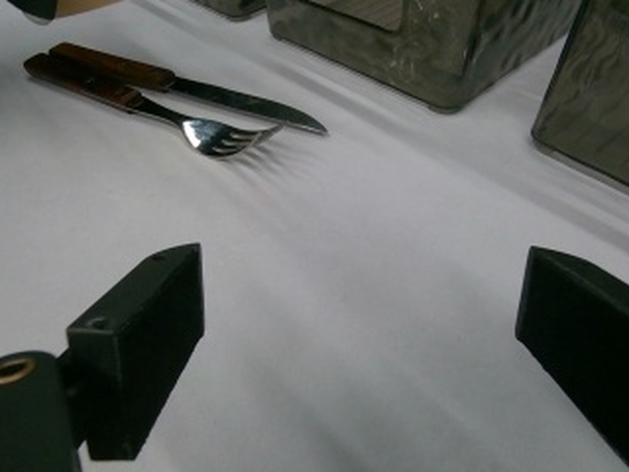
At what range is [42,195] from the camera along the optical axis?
7.96 inches

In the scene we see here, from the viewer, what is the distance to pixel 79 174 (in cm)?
21.0

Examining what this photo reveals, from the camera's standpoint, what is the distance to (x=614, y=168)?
0.174 metres

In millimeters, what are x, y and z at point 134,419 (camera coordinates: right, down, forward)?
(-27, 27, 63)

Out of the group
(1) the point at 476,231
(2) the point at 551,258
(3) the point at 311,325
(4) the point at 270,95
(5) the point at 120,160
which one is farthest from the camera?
(4) the point at 270,95

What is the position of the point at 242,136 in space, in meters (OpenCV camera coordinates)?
(-0.036, -0.050, 0.214)

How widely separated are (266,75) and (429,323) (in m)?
0.182

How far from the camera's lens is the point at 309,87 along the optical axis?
0.799 ft

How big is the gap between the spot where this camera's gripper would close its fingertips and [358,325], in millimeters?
41

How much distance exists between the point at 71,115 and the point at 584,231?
266mm

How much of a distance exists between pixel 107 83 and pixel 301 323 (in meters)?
0.197

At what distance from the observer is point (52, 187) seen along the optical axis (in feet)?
0.673

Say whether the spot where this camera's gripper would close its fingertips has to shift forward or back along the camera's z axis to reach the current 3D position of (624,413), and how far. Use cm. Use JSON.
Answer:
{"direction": "back", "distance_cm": 4.2}

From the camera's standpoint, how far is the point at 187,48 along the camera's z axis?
288 mm

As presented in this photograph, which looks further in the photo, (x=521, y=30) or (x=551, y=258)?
(x=521, y=30)

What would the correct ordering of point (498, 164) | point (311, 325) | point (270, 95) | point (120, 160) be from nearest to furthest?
point (311, 325), point (498, 164), point (120, 160), point (270, 95)

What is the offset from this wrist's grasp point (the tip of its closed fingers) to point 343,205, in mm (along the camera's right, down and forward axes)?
(2, -20, 70)

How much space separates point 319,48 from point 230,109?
7.1 centimetres

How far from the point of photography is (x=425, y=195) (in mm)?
182

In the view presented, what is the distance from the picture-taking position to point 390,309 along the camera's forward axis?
14.8 cm

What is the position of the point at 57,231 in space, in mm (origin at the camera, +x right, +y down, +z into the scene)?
(-112, -2, 186)

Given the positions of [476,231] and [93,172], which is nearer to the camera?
[476,231]

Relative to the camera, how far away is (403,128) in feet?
0.697

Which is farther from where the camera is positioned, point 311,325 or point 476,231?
point 476,231

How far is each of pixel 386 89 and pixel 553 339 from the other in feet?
0.594

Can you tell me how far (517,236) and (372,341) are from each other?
0.238ft

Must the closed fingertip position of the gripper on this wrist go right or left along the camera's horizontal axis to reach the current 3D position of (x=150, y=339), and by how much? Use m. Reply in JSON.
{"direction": "left", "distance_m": 0.036}
